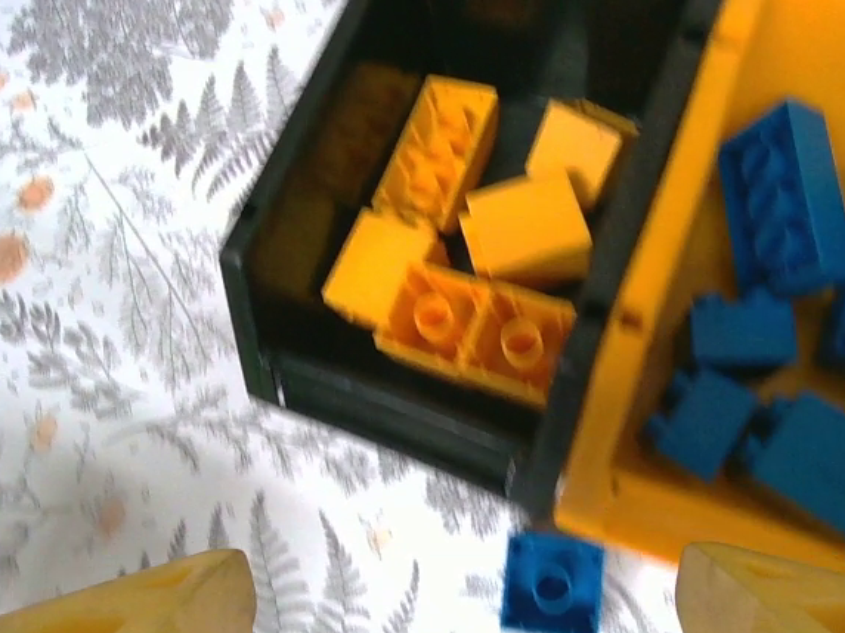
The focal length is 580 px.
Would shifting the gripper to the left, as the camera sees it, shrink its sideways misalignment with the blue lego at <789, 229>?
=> no
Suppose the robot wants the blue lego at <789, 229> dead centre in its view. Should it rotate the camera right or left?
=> right
